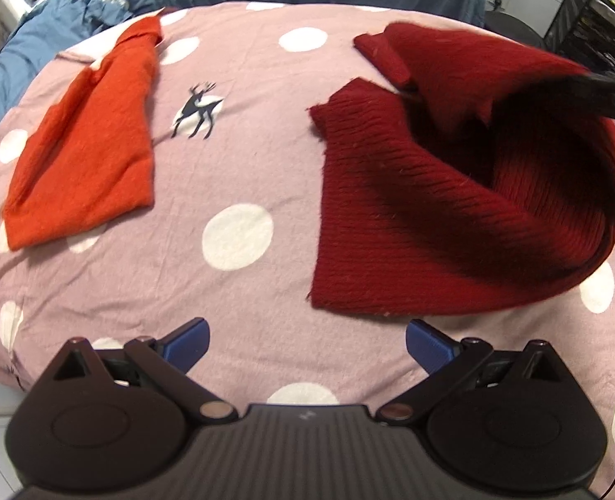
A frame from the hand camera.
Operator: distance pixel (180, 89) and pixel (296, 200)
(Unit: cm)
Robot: 23.8 cm.
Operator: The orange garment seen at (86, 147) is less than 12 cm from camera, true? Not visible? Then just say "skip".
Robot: Nope.
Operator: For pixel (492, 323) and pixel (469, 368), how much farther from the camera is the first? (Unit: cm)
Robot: 15.1 cm.
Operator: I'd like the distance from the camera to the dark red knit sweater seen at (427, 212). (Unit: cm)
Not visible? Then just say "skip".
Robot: 21.4 cm.
